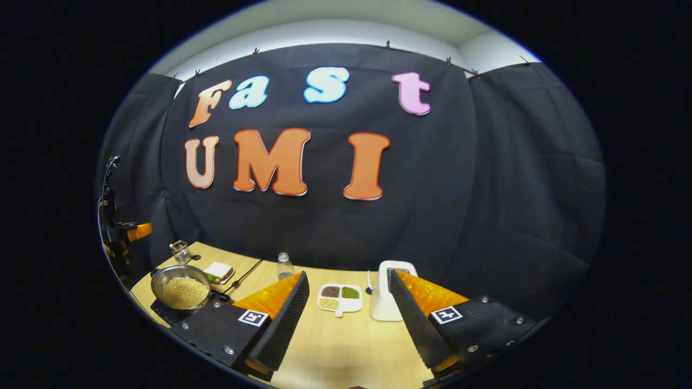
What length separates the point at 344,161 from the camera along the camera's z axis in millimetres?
725

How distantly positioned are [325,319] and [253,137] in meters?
0.925

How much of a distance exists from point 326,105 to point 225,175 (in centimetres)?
64.3

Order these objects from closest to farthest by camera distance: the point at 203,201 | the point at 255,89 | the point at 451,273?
the point at 255,89 < the point at 451,273 < the point at 203,201

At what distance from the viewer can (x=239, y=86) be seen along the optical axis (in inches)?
21.72

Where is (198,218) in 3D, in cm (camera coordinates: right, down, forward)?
(-103.0, 15.6, 86.7)

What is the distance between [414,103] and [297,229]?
2.891ft

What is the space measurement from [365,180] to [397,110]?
0.381 metres

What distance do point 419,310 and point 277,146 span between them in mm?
781

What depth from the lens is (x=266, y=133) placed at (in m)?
0.691

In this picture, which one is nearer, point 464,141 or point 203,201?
point 464,141

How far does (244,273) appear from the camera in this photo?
2.363 ft

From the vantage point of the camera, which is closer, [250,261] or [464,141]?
[464,141]

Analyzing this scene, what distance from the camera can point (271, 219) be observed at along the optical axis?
82.3 centimetres

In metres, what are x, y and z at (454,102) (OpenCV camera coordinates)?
(0.521, -0.531, 0.599)

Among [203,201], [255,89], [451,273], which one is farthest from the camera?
[203,201]

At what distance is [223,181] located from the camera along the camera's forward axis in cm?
75.6

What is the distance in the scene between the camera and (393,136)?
684mm

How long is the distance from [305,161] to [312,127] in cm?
17.0

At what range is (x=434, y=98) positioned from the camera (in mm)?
606

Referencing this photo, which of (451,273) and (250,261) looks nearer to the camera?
(451,273)

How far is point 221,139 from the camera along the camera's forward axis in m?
0.671

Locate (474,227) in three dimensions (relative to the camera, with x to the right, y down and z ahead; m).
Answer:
(0.572, 0.144, 0.615)
